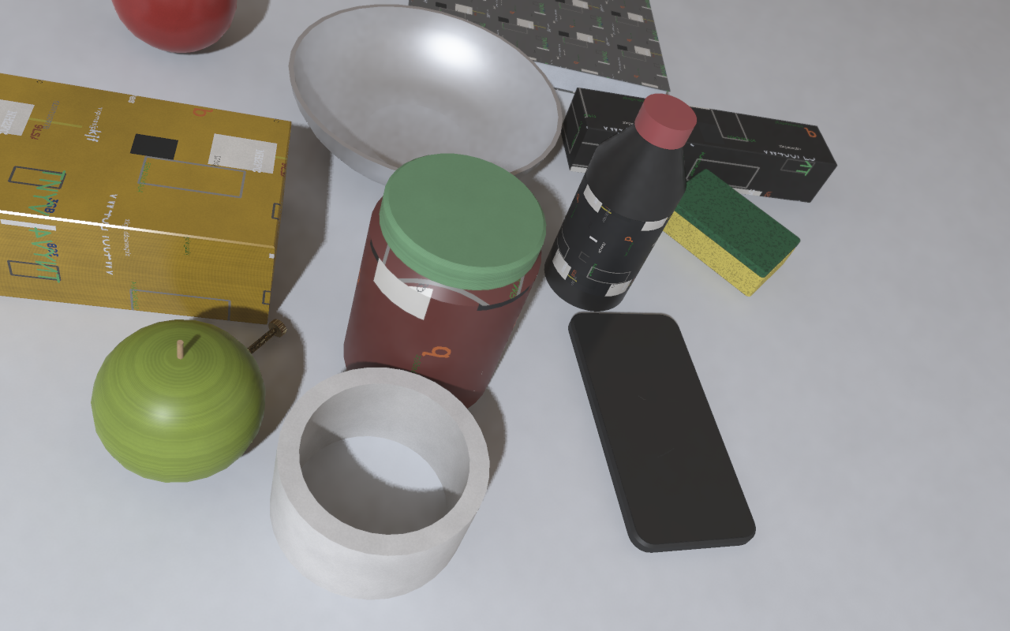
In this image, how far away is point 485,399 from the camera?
0.479 meters

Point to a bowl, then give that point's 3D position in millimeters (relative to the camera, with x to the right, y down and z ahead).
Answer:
[420,91], at (-60, -162, 627)

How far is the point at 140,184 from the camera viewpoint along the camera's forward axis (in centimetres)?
42.7

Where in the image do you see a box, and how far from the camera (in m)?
(712, 145), 0.621 m

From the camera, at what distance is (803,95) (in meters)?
0.783

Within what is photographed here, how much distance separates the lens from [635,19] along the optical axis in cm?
74.4

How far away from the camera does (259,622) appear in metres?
0.374

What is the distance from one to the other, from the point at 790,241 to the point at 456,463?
12.19 inches

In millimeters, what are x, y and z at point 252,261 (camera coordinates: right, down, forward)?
(-125, -27, 431)

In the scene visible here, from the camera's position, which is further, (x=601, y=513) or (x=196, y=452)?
(x=601, y=513)

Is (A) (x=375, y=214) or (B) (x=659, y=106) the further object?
(B) (x=659, y=106)

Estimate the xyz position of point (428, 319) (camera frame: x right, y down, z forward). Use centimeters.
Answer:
(-3.4, 0.2, 39.1)

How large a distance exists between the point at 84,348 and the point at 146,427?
0.104m

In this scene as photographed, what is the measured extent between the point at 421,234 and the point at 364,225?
171 millimetres

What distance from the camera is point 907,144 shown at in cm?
77.7

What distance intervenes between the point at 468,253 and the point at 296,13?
372mm

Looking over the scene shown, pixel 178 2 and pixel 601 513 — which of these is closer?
pixel 601 513

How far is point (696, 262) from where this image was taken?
59.9 centimetres

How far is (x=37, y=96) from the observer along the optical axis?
445 millimetres
